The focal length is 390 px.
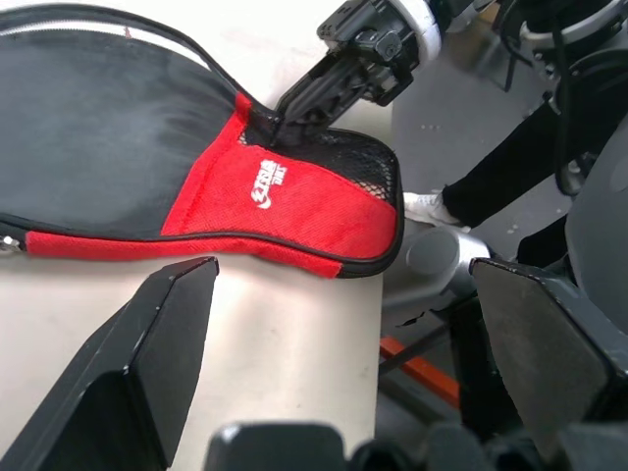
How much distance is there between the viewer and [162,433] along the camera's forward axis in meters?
0.066

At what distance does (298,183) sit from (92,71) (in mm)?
144

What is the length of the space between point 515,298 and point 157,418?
7.5cm

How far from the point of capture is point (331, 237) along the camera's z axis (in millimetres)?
226

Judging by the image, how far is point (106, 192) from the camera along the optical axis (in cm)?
19.8

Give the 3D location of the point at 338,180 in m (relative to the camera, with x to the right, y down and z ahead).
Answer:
(0.016, -0.037, 0.250)

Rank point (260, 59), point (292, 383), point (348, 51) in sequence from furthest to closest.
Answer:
point (260, 59) > point (348, 51) > point (292, 383)

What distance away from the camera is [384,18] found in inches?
8.83

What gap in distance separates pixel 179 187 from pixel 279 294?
8.1cm

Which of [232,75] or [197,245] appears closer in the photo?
[197,245]

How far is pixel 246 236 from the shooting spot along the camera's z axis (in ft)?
0.670

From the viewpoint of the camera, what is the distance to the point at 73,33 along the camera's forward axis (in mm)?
241

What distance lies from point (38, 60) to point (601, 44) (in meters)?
0.371

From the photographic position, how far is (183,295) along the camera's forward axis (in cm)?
7.8

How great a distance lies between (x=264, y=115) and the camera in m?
0.258

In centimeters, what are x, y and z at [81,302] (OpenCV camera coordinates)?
(-10.7, 3.1, 17.8)

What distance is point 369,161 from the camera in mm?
269

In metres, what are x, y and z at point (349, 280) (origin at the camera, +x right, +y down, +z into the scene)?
(0.021, 0.024, 0.218)

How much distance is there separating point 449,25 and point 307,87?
9.5cm

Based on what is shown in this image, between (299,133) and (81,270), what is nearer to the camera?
(81,270)

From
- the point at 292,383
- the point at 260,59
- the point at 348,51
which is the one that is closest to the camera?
the point at 292,383

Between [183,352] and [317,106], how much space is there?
208 millimetres
